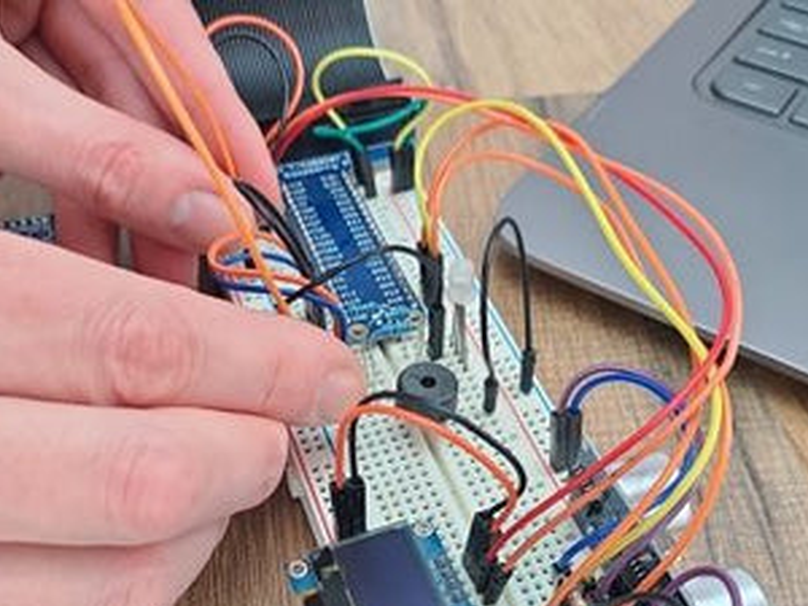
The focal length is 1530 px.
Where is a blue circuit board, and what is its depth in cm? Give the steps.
Pixel: (348, 241)
Opposite edges: (303, 160), (397, 338)
Size in pixels = √((397 - 303)² + (338 - 160)²) = 201 px
Real size ≈ 3.9 cm
Distance = focal length · real size / size in pixels = 1530 · 3.9 / 201 = 29.7 cm
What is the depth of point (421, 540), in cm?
25.0
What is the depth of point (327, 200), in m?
0.300
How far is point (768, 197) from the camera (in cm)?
28.8
